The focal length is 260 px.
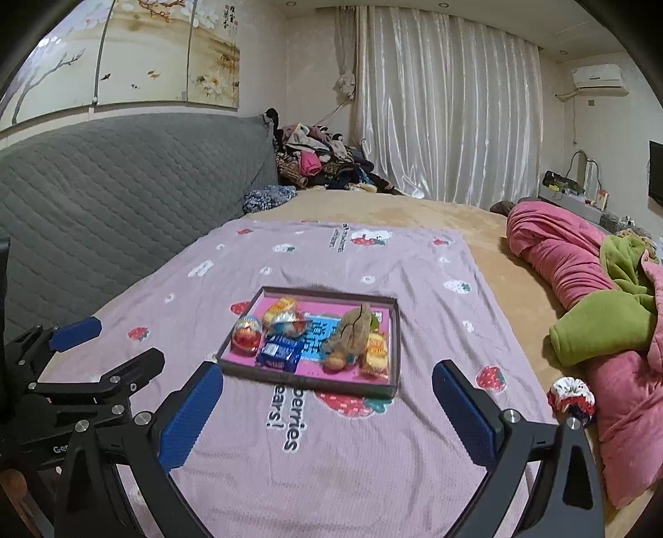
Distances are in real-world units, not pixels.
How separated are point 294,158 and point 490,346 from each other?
6.114 feet

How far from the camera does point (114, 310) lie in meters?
0.498

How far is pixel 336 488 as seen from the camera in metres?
0.233

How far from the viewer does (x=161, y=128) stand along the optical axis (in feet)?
2.300

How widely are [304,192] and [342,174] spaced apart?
0.422 meters

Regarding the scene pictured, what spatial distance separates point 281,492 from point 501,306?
619 mm

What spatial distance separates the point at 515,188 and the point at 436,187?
3.442 feet

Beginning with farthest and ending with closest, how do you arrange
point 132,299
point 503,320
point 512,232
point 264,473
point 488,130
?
point 488,130
point 512,232
point 132,299
point 503,320
point 264,473

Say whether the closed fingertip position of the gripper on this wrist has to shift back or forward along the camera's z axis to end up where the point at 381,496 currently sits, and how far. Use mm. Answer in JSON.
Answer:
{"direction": "forward", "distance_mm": 91}

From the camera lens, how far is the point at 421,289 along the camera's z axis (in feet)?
1.946

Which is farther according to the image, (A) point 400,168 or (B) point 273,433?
(A) point 400,168

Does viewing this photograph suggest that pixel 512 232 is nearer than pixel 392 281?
No

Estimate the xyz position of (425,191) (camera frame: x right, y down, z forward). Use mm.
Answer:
(960, -980, 2283)

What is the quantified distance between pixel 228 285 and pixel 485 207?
281.6 centimetres

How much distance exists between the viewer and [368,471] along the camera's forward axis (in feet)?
0.830

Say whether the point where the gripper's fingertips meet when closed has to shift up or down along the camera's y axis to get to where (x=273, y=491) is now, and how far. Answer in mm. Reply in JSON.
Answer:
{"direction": "down", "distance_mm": 204}

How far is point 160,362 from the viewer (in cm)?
13.9

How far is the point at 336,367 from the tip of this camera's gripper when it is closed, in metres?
0.282

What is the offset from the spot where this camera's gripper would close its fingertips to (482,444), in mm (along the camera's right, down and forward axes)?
(49, 14, -68)

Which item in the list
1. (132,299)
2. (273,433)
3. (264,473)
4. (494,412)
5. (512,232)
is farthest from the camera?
(512,232)

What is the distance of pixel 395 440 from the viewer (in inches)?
11.46

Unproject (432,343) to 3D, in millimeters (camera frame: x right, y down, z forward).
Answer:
(196, 102, 450)

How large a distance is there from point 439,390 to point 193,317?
0.547 m

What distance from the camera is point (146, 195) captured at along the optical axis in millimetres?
688

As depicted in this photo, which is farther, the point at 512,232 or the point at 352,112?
the point at 352,112

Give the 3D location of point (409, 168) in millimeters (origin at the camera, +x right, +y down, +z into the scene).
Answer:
(801, -1211, 2257)

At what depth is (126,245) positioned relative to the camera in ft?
2.047
